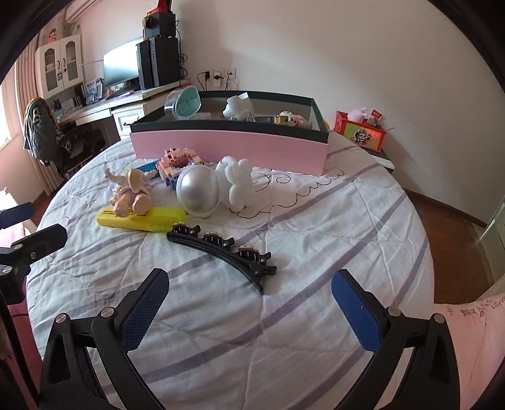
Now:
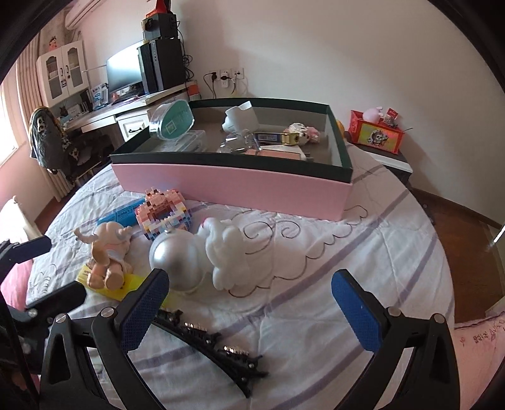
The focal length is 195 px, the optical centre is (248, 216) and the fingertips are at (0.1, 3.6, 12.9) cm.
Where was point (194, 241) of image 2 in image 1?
[214, 172]
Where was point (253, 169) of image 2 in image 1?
[253, 132]
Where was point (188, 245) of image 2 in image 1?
[210, 174]
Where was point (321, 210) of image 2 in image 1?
[305, 168]
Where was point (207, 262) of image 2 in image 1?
[223, 188]
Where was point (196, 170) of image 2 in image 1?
[209, 134]
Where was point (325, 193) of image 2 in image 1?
[308, 152]
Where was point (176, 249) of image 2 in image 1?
[200, 176]
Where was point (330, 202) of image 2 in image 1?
[312, 161]
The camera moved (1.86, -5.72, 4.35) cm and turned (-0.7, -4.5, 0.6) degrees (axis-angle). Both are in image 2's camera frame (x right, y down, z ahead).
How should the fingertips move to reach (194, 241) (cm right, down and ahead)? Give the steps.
Match in image 1: (214, 172)
Lens distortion: small
Without the rotation = (214, 172) rotated by (0.7, 4.5, -0.6) degrees = (229, 170)
Disparity in y = 170 - 241 = -71 px
Pixels from centre = 170 - 216 = -46 px
Depth = (focal length * move down - pixels from centre * move ahead) / disparity = (195 * (-5.72) - (-46) * 4.35) / (-71) = (-1115.4 - (-200.1)) / (-71) = -915.3 / (-71) = 12.9 cm
Right of the camera = (x - centre x) * depth / focal length = (194 - 248) * 12.9 / 195 = -3.6 cm
Down from the camera = (y - centre y) * depth / focal length = (241 - 216) * 12.9 / 195 = 1.7 cm
Offset = (right, down, depth) - fingertips = (-3.6, 1.7, 12.9) - (0.1, 3.6, 12.9) = (-3.7, -1.9, 0.0) cm
Between the fingers? no
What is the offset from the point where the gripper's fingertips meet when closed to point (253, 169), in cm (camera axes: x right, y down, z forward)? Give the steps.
Match in image 1: (253, 132)
Lens distortion: too large to triangulate
Estimated depth ~ 15.8 cm
Right of the camera = (x - centre x) * depth / focal length = (253 - 248) * 15.8 / 195 = 0.4 cm
Down from the camera = (y - centre y) * depth / focal length = (169 - 216) * 15.8 / 195 = -3.8 cm
Offset = (right, down, depth) - fingertips = (0.4, -3.8, 15.8) - (0.1, 3.6, 12.9) = (0.3, -7.4, 2.9) cm
Between the fingers? no
